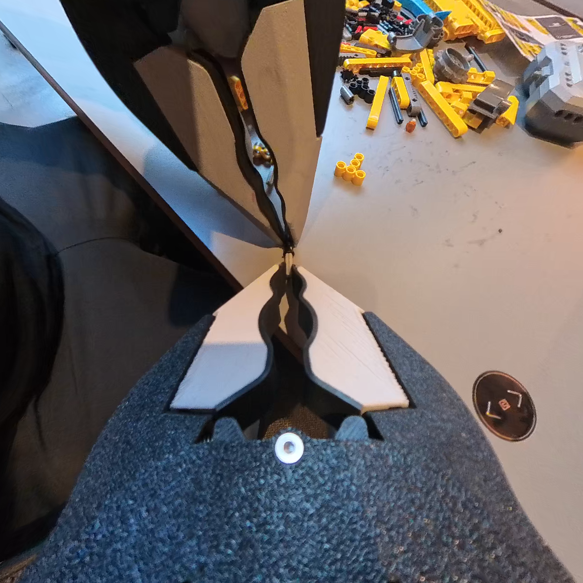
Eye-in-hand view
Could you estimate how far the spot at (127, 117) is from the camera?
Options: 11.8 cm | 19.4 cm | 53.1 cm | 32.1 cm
19.4 cm

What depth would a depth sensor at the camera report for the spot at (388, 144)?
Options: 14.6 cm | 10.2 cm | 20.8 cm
20.8 cm

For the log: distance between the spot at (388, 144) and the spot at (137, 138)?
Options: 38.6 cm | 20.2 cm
20.2 cm

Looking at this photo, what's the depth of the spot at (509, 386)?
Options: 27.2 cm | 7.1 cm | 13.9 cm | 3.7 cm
13.9 cm

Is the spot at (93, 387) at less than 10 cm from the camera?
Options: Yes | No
No

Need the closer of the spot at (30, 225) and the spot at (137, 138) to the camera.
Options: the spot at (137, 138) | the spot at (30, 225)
the spot at (137, 138)

